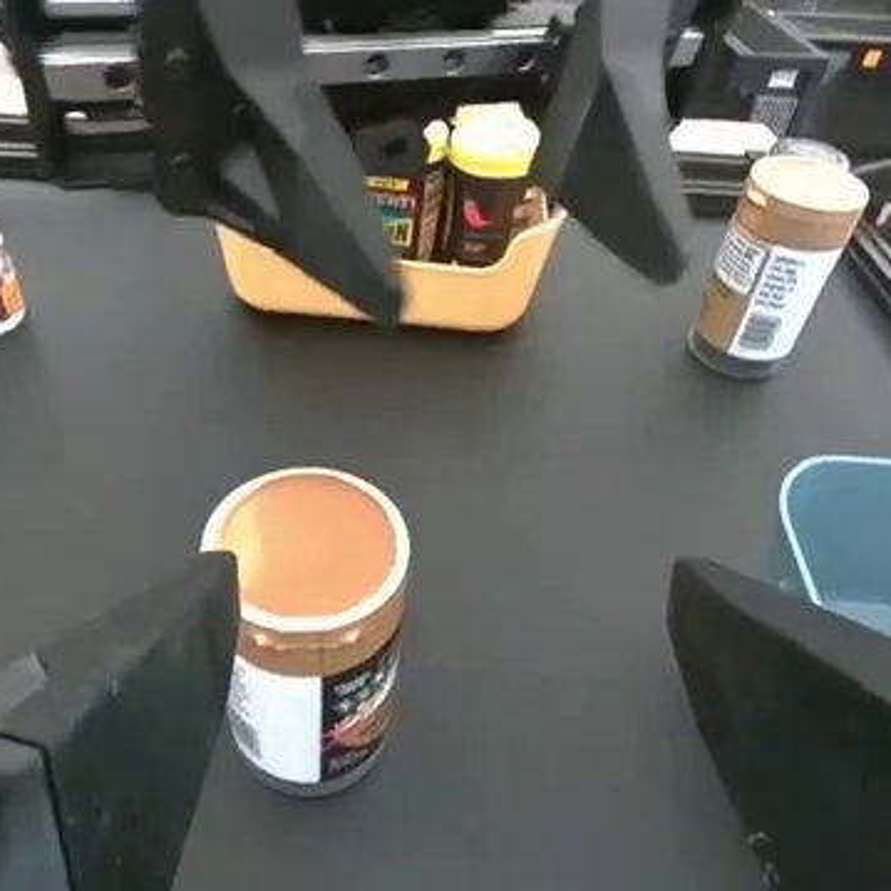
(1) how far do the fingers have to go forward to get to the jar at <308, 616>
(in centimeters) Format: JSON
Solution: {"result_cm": 8.5}
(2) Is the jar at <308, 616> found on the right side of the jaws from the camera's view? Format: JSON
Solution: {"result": false}
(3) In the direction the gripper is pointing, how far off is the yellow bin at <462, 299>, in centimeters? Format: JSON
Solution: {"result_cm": 36.2}
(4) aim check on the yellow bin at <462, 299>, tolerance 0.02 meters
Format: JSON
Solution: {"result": false}
